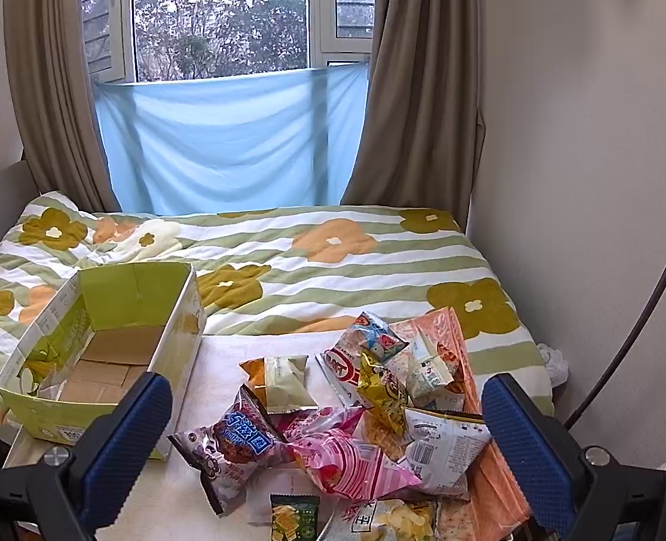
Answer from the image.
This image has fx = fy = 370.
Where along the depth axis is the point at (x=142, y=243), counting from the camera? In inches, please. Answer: Somewhere near 50.1in.
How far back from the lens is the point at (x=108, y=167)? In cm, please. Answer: Looks like 154.5cm.
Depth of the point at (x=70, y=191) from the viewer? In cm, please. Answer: The camera is 142.0cm from the point at (x=70, y=191).
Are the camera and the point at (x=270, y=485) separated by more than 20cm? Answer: yes
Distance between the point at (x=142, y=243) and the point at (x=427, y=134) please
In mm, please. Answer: roughly 1260mm
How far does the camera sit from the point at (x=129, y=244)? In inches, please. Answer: 49.7in from the camera.
